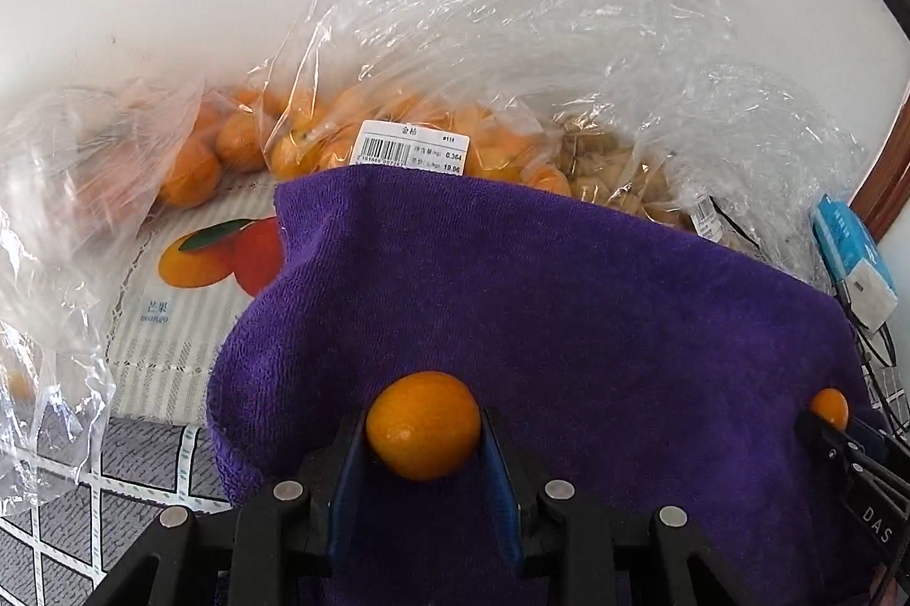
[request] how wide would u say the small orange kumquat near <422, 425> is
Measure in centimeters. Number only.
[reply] 3.2
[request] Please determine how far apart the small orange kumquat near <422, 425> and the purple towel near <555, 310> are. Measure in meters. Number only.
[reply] 0.085
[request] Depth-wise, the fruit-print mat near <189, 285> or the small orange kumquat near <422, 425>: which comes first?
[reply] small orange kumquat
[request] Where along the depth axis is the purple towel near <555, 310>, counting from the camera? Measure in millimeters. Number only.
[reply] 157
